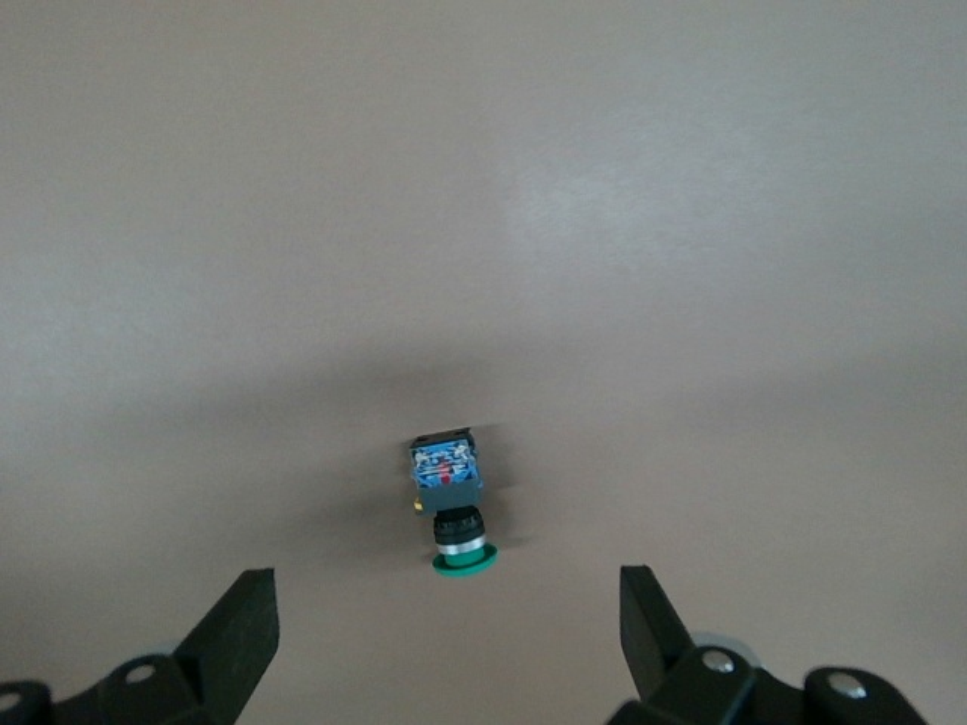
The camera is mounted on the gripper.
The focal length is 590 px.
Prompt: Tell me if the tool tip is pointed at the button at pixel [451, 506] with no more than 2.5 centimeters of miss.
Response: No.

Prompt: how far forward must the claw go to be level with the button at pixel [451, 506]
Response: 15.9 centimeters.

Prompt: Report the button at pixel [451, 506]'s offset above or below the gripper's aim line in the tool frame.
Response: Down: 3.8 centimeters.

